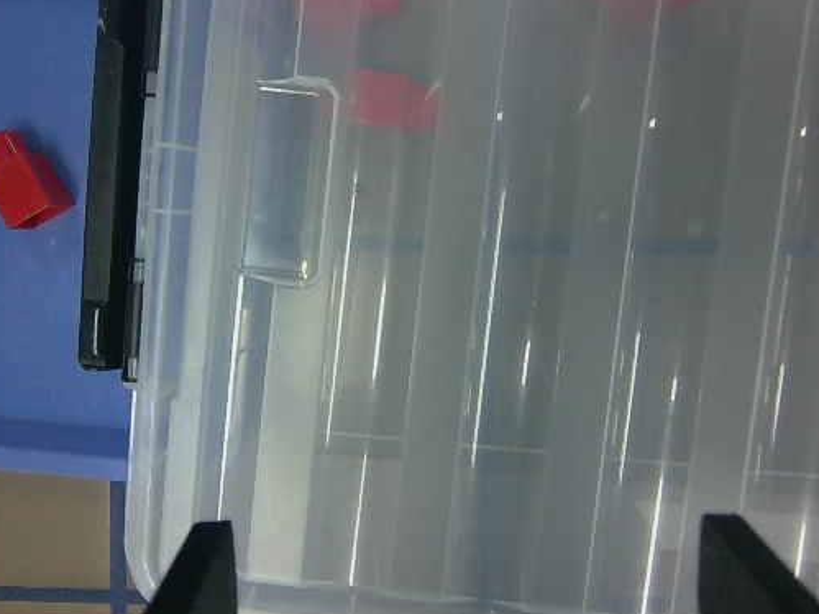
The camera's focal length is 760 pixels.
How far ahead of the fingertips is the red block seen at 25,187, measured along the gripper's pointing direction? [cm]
Roughly 31 cm.
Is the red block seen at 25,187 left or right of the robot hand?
Left, that's it.
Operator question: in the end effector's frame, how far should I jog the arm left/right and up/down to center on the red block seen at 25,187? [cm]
Shift 24 cm left and 7 cm up.
